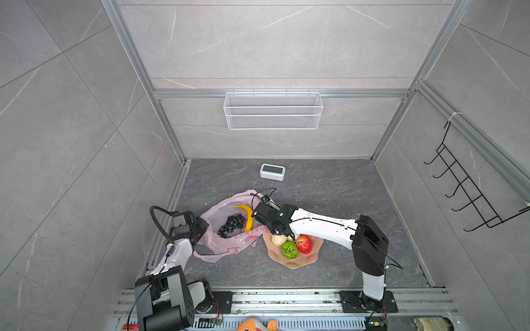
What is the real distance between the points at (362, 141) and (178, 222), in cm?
105.5
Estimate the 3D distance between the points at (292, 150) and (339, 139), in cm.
28.1
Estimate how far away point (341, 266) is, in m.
0.836
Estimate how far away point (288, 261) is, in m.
0.818
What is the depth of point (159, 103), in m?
0.968
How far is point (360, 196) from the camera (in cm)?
106.2
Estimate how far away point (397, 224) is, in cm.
96.4
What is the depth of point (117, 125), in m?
0.744
